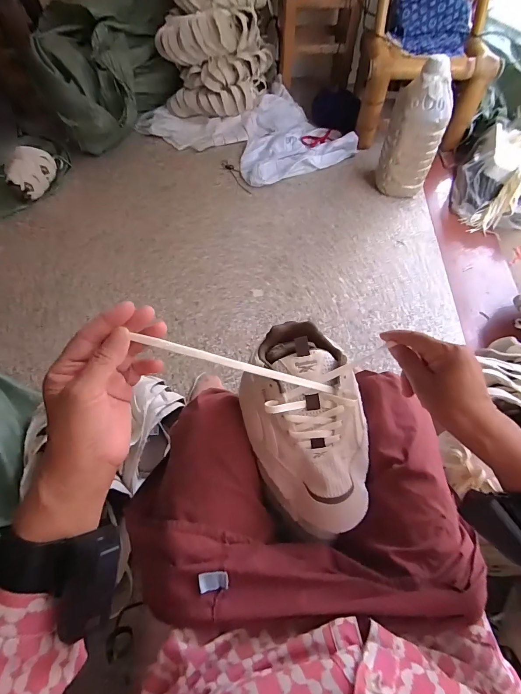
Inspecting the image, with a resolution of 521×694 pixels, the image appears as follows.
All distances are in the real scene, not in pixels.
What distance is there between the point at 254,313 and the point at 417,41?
1.34 meters

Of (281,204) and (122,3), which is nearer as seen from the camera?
(281,204)

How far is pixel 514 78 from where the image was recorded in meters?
1.34

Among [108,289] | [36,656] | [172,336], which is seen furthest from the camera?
[108,289]

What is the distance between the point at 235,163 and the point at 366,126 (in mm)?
588

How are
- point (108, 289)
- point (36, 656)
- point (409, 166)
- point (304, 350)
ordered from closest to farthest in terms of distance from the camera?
point (36, 656), point (304, 350), point (108, 289), point (409, 166)

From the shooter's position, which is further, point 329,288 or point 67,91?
point 67,91

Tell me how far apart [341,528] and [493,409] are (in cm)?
19.9

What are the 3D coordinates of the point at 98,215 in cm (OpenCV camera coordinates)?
(-61.8, -50.1, 125.3)

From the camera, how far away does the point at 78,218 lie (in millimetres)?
1250

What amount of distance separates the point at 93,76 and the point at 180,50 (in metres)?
0.38

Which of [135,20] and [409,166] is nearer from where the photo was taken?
[409,166]

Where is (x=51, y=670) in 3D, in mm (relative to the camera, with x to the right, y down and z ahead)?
(-151, 233, 236)

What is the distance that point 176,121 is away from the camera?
5.029ft

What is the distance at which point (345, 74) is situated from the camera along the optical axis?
1561 millimetres

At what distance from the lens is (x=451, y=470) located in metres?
0.62

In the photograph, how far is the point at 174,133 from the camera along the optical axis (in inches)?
59.18

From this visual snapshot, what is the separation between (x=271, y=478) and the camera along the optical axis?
1.305ft

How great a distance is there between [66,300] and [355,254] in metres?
0.98

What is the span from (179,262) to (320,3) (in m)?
1.22

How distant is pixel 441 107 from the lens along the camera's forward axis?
3.490ft

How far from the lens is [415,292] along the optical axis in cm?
108.7

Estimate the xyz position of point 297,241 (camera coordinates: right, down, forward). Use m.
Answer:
(0.132, -0.381, 1.187)
